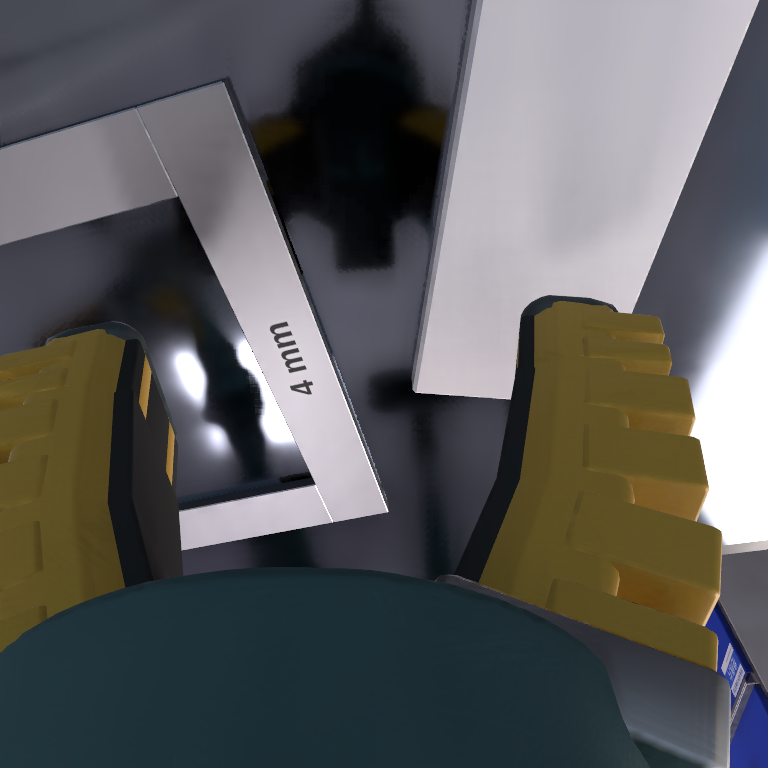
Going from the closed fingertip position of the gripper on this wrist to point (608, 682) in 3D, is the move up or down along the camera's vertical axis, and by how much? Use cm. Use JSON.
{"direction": "down", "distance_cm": 2.3}

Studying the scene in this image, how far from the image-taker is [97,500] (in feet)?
0.257

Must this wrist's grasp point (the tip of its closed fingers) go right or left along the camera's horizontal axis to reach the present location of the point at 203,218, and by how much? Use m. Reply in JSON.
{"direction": "left", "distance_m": 0.033}

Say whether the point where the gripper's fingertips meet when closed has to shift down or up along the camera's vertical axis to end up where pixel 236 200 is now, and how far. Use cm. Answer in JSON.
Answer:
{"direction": "up", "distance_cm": 4.6}

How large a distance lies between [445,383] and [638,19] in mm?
93

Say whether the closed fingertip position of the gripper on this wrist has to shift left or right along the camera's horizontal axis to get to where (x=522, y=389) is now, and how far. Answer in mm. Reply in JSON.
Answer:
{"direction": "right", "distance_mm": 31}

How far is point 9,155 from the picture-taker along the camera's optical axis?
0.431 ft

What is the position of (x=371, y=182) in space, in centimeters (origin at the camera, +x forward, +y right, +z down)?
(14.0, -0.3, -4.8)

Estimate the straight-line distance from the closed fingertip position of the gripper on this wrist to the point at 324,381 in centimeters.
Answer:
5.3

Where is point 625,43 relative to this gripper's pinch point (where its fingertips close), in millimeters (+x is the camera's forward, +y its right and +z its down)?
(-1, 57, -70)

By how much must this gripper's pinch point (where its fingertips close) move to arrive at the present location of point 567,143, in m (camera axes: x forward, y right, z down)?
(0.010, 0.049, -0.055)

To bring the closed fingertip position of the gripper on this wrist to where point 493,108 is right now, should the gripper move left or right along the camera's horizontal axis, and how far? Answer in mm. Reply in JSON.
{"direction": "right", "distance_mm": 32}

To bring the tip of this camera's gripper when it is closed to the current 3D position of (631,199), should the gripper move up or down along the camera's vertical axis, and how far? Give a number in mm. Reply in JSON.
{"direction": "up", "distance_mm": 45}

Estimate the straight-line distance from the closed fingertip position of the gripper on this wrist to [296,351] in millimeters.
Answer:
49

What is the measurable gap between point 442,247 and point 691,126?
58mm

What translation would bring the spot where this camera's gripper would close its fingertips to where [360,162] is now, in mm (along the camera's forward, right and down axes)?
(20, 4, -54)

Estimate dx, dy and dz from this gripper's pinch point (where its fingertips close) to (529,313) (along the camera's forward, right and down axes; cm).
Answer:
(-0.7, 3.7, -1.6)

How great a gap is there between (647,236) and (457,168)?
4.9 cm

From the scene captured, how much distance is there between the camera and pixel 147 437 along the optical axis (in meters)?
0.101

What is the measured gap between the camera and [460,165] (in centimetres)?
13.0
